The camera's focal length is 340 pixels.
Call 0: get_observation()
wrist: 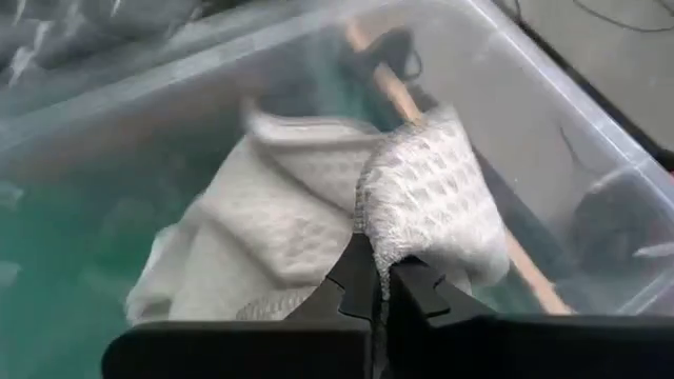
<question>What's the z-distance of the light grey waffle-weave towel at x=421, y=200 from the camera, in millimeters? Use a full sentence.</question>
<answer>Along the camera's viewing axis, the light grey waffle-weave towel at x=421, y=200 is 102 mm out.</answer>
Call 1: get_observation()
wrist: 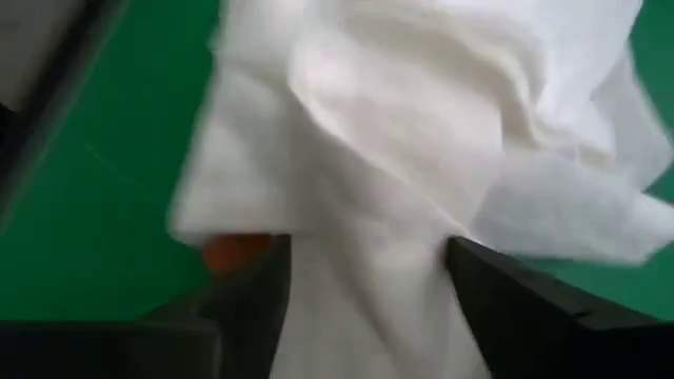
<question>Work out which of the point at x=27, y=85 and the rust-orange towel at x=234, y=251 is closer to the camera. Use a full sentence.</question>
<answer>Checking the point at x=27, y=85 against the rust-orange towel at x=234, y=251, the one with less depth is the rust-orange towel at x=234, y=251.</answer>
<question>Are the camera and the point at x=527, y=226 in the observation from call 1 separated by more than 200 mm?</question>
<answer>No.</answer>
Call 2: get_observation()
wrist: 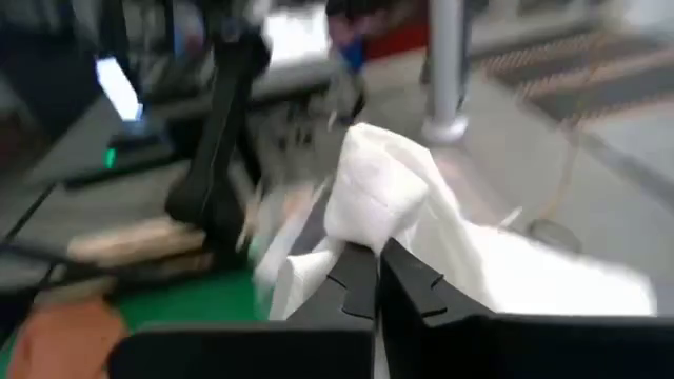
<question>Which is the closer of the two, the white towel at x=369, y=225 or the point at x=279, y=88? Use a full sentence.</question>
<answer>Between the white towel at x=369, y=225 and the point at x=279, y=88, the one more in the foreground is the white towel at x=369, y=225.</answer>
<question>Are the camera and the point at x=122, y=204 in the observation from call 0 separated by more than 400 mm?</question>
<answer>No.</answer>
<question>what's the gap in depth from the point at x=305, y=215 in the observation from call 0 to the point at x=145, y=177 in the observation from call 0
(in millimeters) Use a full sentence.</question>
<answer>With the point at x=305, y=215 in the observation from call 0 set to zero depth, the point at x=145, y=177 in the observation from call 0 sits at 46 mm.</answer>
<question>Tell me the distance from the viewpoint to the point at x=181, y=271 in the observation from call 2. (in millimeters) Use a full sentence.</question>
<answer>From where the picture was taken, the point at x=181, y=271 in the observation from call 2 is about 547 mm away.</answer>
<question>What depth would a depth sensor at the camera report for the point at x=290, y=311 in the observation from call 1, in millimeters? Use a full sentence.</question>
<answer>By my estimate, the point at x=290, y=311 in the observation from call 1 is 120 mm from the camera.</answer>
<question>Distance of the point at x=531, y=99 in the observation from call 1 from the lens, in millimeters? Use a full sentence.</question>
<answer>The picture puts the point at x=531, y=99 in the observation from call 1 at a depth of 127 mm.</answer>
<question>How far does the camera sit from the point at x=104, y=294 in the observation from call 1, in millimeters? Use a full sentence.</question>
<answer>The point at x=104, y=294 in the observation from call 1 lies at roughly 140 mm from the camera.</answer>
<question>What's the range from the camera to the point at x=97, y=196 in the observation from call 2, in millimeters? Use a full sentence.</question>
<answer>The depth of the point at x=97, y=196 in the observation from call 2 is 809 mm.</answer>
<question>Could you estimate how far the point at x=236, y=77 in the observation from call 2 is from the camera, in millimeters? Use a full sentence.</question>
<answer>The z-distance from the camera to the point at x=236, y=77 in the observation from call 2 is 512 mm.</answer>
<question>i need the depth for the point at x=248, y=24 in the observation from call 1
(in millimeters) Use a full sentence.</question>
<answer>From where the picture was taken, the point at x=248, y=24 in the observation from call 1 is about 120 mm away.</answer>
